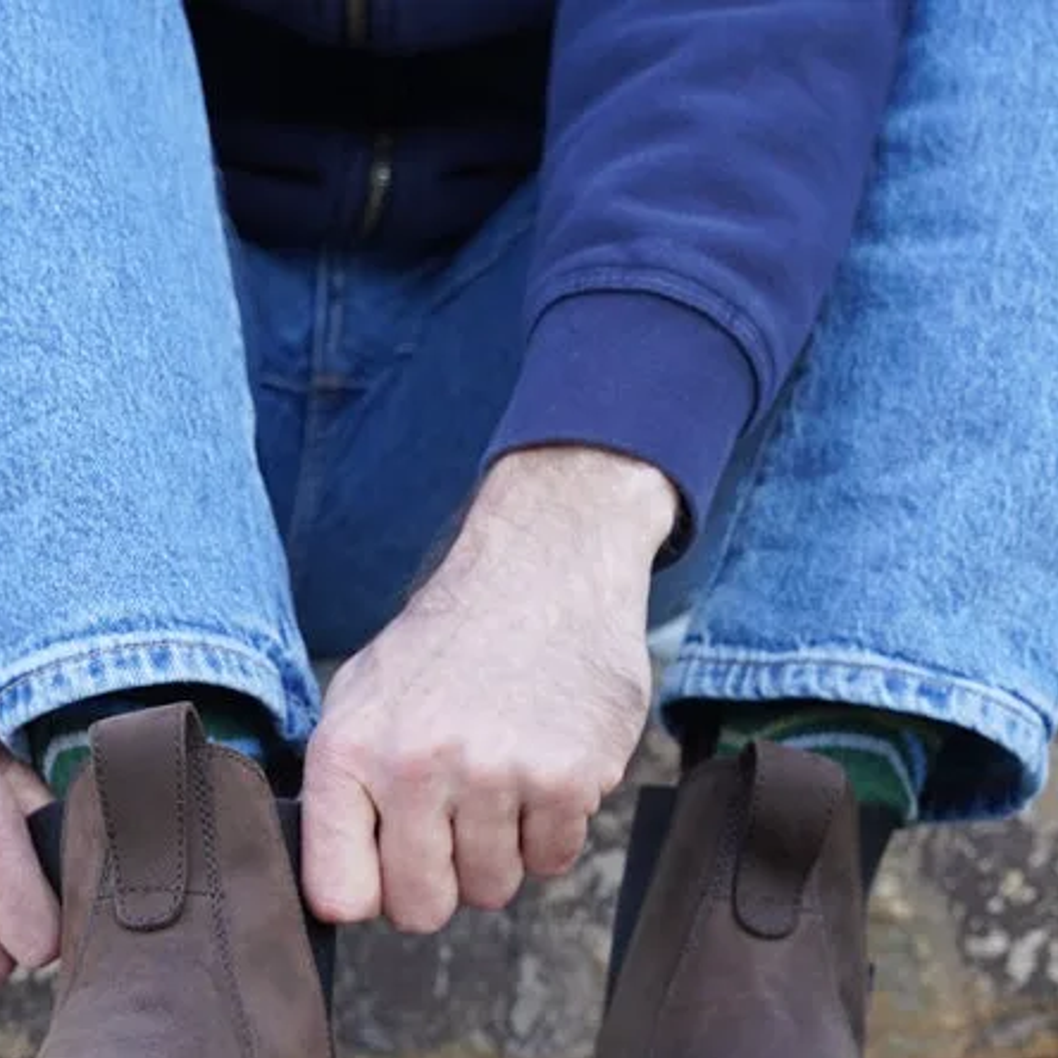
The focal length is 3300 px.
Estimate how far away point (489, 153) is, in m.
1.360
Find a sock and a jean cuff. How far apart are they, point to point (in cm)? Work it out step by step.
Sock: at (84, 716), depth ≈ 112.1 cm
Jean cuff: at (868, 677), depth ≈ 115.6 cm
Difference across the image ≈ 27.2 cm
Depth difference = 115.6 - 112.1 = 3.5 cm
Total distance = sqrt(difference across the image^2 + depth difference^2) = sqrt(27.2^2 + 3.5^2) = 27.4 cm
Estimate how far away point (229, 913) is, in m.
1.116
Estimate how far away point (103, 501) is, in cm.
110.0
